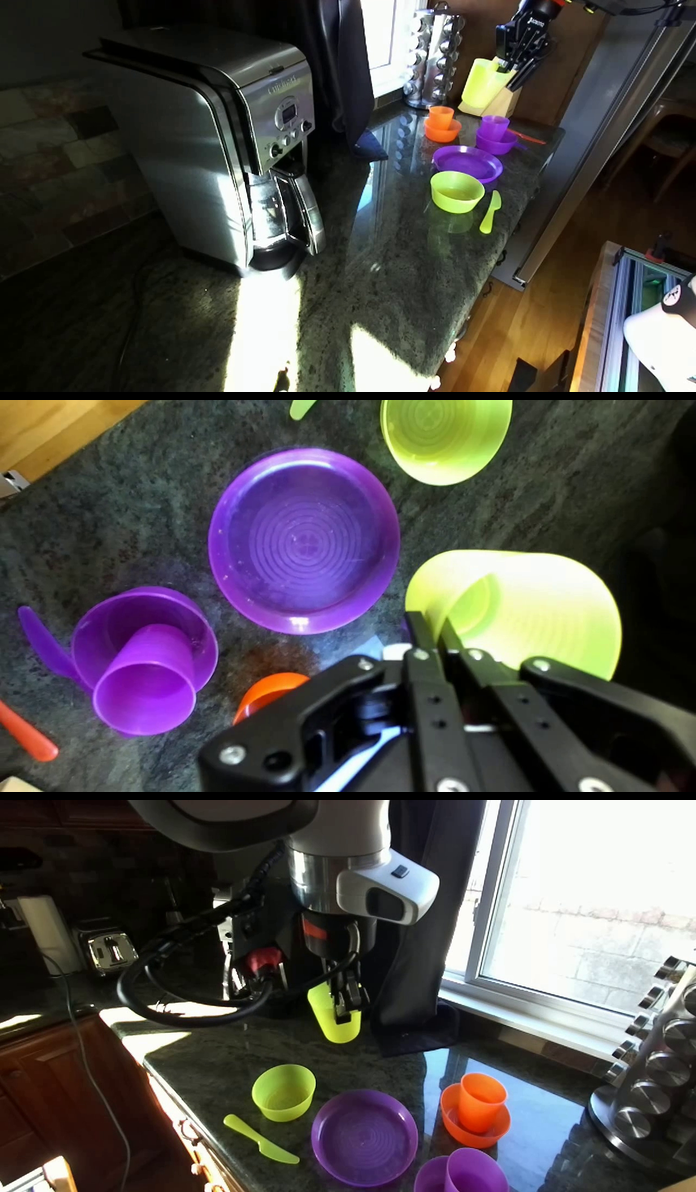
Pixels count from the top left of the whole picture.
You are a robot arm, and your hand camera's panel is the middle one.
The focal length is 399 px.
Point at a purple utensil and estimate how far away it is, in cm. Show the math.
Pixel: (46, 646)
Edges: (18, 613), (72, 679)
Size in the image = √((72 − 18)² + (679 − 613)²) = 85 px
Physical size ≈ 7.9 cm
Distance = focal length × physical size ÷ size in the image = 399 × 7.9 ÷ 85 = 37.1 cm
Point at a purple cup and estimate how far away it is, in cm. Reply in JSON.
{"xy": [147, 696], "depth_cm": 38.0}
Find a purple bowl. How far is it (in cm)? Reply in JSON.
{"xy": [100, 628], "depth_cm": 37.3}
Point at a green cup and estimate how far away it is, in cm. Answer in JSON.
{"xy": [549, 612], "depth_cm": 19.0}
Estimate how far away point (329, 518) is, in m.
0.395
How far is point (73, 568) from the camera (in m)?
0.358
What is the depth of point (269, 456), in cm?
34.2
